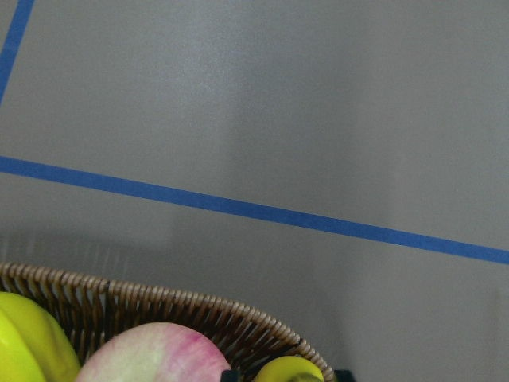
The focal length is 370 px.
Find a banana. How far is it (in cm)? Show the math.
Pixel: (287, 368)
Endpoints: (261, 368), (319, 368)
Apparent size = 319 - 261 = 58 px
True size ~ 2.9 cm
Distance from the camera = focal length * true size / apparent size = 370 * 2.9 / 58 = 18.5 cm
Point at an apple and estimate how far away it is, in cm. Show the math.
Pixel: (156, 352)
Endpoints: (96, 352), (220, 352)
Apparent size = 220 - 96 = 124 px
True size ~ 5.8 cm
Distance from the camera = focal length * true size / apparent size = 370 * 5.8 / 124 = 17.3 cm
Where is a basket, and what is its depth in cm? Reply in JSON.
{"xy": [94, 308], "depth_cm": 20.4}
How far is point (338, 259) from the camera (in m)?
0.256
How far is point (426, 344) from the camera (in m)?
0.255
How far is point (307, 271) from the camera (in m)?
0.251
